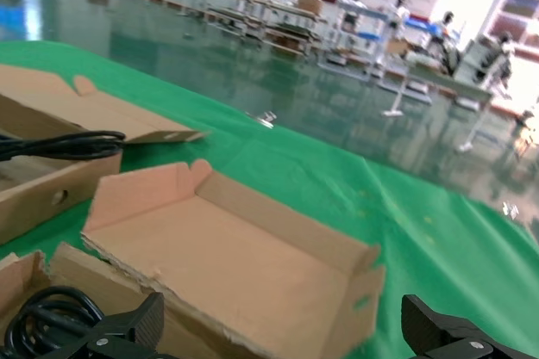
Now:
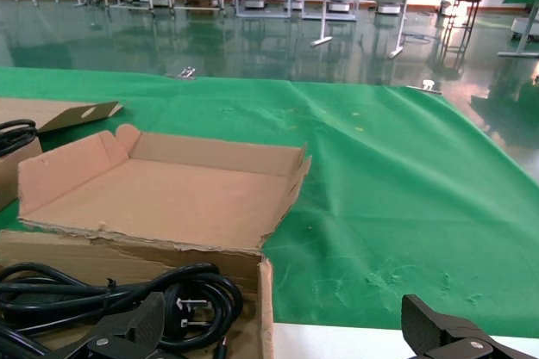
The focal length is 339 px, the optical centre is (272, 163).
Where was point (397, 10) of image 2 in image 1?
[476, 107]
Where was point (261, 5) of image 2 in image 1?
[343, 62]
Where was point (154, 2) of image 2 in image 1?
[247, 31]
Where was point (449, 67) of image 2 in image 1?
[516, 180]
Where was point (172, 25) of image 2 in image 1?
[255, 55]
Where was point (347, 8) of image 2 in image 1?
[425, 89]
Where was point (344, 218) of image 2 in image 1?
[400, 348]
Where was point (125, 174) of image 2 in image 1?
[187, 213]
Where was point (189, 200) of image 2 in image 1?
[245, 269]
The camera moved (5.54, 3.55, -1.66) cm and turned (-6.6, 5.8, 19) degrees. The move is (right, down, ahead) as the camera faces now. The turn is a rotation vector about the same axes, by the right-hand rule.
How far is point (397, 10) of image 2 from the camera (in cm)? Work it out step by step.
Match in image 1: (476, 107)
Lens distortion: small
Without the rotation = (476, 107) rotated by (6.6, -5.8, -19) degrees = (404, 13)
Disparity in x = 404 - 397 = 7 px, too small to triangulate
Depth ≈ 331.2 cm
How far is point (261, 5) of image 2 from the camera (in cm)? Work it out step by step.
Match in image 1: (343, 62)
Lens distortion: small
Without the rotation = (343, 62) rotated by (6.6, -5.8, -19) degrees = (266, 7)
Disparity in x = 266 - 261 = 5 px, too small to triangulate
Depth ≈ 355.4 cm
